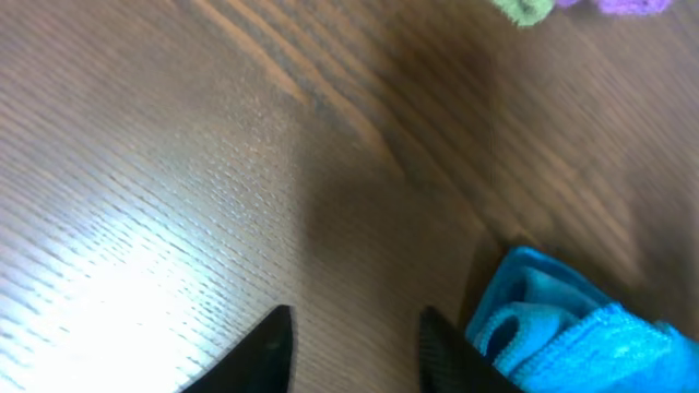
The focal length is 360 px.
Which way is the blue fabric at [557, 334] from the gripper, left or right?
Right, no doubt.
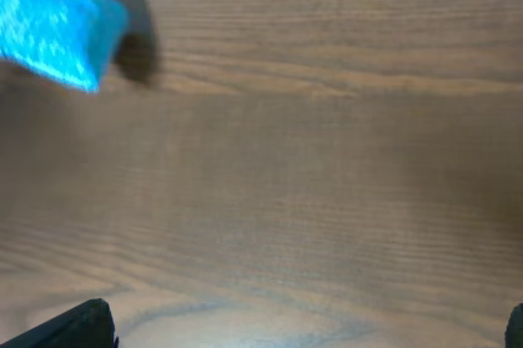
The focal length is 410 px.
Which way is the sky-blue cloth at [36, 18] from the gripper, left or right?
Left, no doubt.
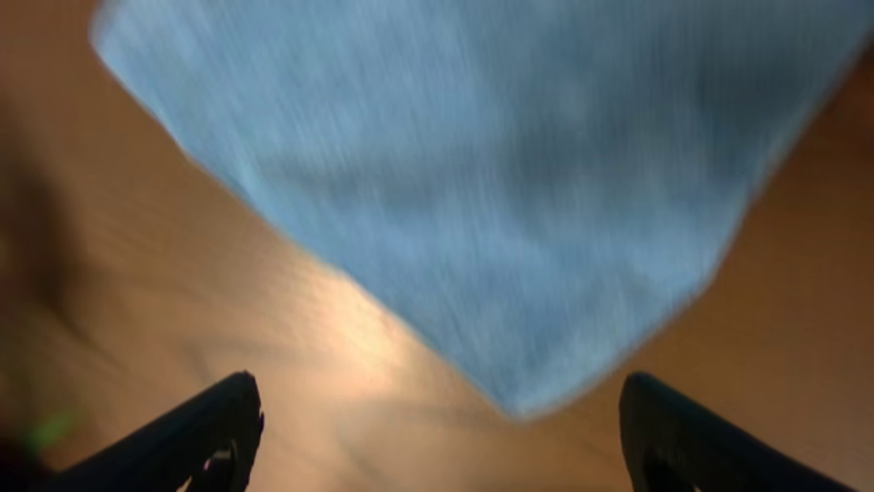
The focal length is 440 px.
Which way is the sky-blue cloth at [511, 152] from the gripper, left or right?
Right, no doubt.
